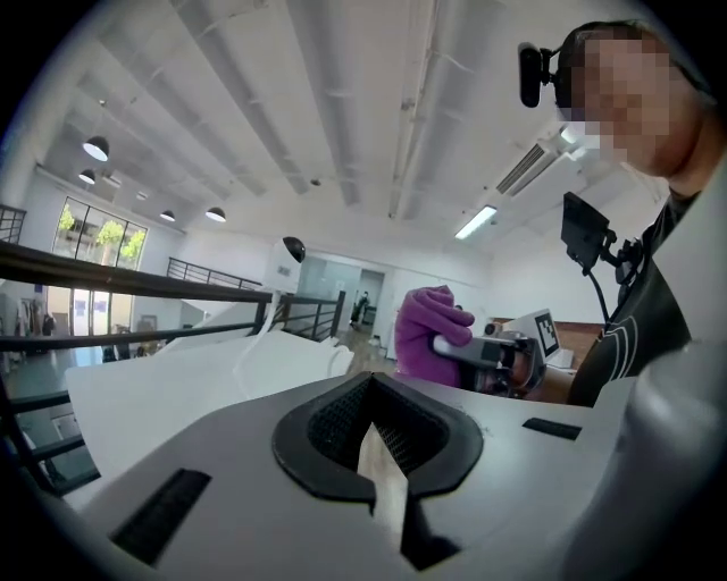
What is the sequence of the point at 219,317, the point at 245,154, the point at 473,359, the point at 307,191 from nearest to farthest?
the point at 473,359
the point at 219,317
the point at 245,154
the point at 307,191

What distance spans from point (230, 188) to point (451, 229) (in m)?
7.314

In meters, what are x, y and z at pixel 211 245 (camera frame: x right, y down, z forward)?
(-5.983, -1.655, 5.058)

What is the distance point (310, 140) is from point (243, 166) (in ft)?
8.151

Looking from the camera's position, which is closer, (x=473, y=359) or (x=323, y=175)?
(x=473, y=359)

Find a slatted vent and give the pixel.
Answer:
(525, 171)

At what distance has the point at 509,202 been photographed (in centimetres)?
255.0

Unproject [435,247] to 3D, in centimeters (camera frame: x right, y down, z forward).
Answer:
(188.8, -117.4, 462.6)

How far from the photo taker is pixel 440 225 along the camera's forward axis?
4546 millimetres

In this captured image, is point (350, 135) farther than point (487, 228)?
No

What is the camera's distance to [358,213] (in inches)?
190.70

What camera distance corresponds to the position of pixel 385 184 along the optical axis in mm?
3530

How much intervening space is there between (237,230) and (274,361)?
6445 mm

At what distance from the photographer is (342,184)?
381.8 cm

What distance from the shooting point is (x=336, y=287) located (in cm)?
646.6

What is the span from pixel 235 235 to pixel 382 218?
5134 millimetres

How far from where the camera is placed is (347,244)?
4.819m

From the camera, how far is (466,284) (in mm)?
4454
